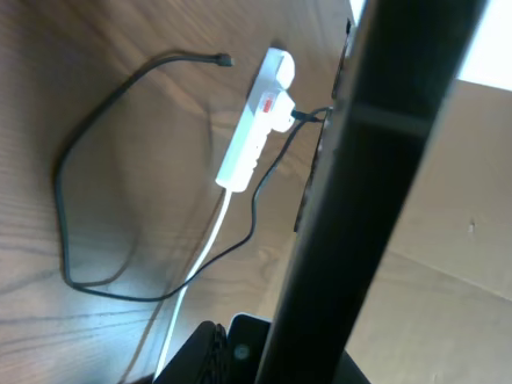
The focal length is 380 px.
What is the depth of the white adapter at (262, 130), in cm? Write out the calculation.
True size ≈ 20.4 cm
Endpoints: (238, 192), (291, 57)
Apparent size = √((291 - 238)² + (192 - 57)²) = 145 px
Distance from the camera = focal length × true size / apparent size = 380 × 20.4 / 145 = 53.5 cm
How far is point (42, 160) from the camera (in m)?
0.292
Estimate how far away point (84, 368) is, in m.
0.435
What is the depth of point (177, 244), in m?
0.506
